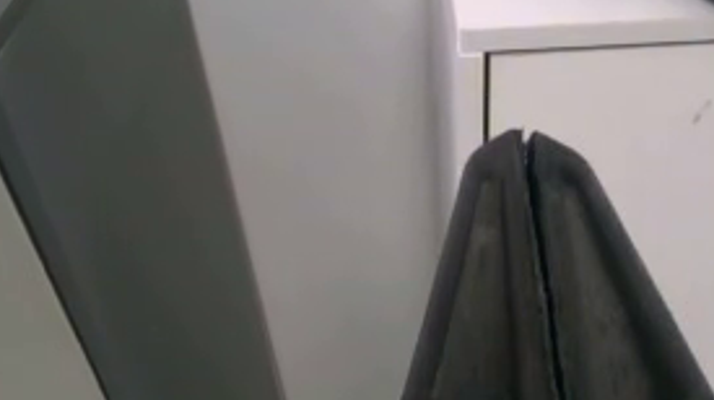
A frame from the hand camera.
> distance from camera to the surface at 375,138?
~68.3 centimeters
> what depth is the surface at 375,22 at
~61.1 centimeters
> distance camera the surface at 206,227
~62.8 centimeters
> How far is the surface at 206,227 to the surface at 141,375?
~17.3 centimeters
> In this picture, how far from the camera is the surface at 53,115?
~37.6 centimeters
